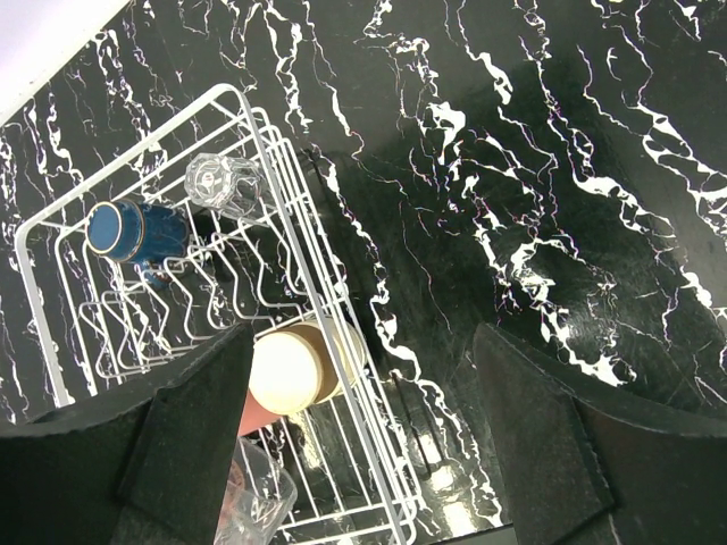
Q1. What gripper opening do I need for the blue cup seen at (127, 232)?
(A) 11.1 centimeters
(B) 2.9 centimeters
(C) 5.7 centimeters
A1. C

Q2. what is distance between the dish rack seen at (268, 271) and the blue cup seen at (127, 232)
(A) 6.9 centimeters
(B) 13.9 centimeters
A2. B

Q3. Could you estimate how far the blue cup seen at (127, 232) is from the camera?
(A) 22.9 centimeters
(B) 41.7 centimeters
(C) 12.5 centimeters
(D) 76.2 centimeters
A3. B

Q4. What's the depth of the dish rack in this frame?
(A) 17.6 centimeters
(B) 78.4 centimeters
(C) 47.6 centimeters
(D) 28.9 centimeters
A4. C

